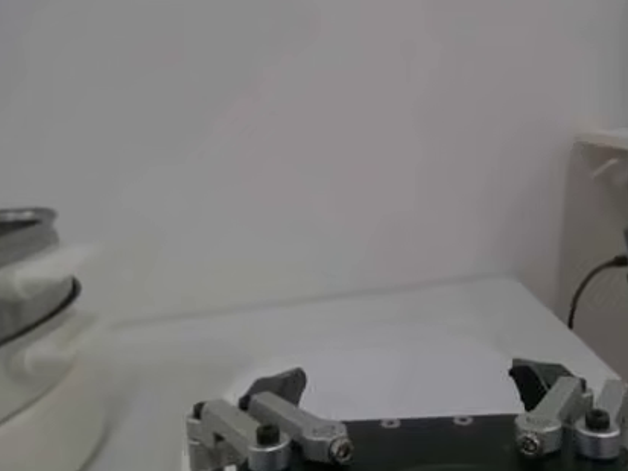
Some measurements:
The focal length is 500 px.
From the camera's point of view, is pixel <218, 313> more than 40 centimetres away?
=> Yes.
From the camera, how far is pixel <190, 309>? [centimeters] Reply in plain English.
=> Estimated at 82.4 centimetres.
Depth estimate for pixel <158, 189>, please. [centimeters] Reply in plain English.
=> It's roughly 77.3 centimetres from the lens.
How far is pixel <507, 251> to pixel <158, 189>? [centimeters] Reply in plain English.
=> Roughly 54.5 centimetres in a straight line.
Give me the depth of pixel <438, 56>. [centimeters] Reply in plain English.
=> 70.4 centimetres from the camera.
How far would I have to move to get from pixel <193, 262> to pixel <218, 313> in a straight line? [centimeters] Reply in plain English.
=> Straight line: 9.1 centimetres.
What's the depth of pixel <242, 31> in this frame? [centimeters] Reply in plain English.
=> It's roughly 70.8 centimetres from the lens.
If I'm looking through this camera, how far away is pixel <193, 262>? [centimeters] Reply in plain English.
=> 80.3 centimetres.
